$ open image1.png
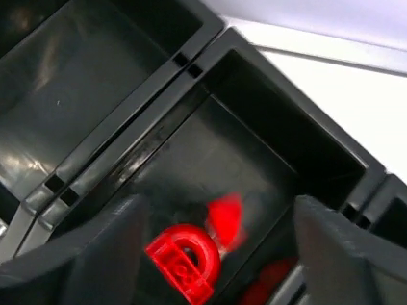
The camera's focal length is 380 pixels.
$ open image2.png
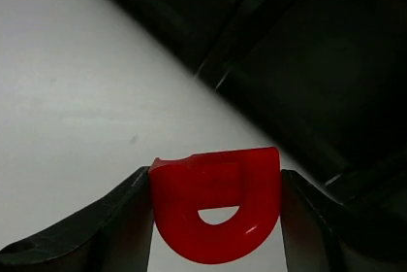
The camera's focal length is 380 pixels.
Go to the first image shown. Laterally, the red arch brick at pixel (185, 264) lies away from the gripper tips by two centimetres left.
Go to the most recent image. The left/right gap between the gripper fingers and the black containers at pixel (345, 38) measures nine centimetres right.
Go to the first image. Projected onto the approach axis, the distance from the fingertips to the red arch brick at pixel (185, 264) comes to two centimetres.
